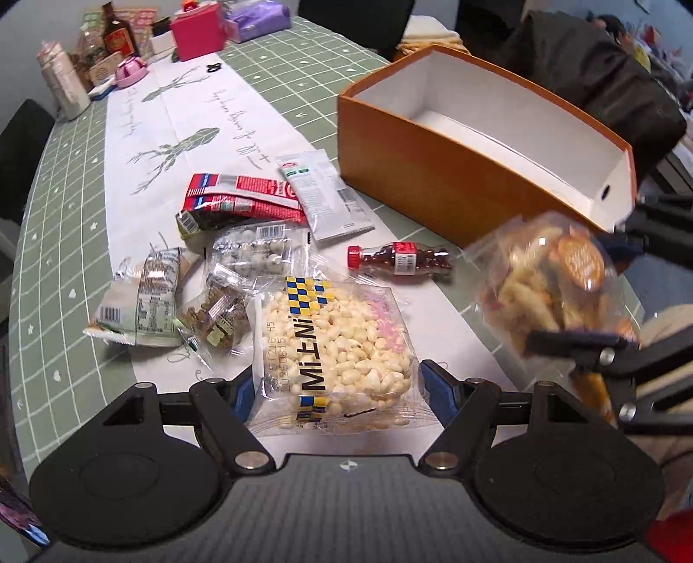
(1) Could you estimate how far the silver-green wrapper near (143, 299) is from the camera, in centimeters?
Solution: ~24.5 cm.
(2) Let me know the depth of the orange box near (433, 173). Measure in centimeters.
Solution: ~26.0 cm.
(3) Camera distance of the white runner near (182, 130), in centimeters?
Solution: ~41.8 cm.
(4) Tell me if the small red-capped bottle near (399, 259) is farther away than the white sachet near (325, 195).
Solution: No.
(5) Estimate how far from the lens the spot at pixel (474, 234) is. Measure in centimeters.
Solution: ~28.4 cm.
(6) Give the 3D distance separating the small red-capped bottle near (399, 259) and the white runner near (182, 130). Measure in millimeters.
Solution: ~405 mm.
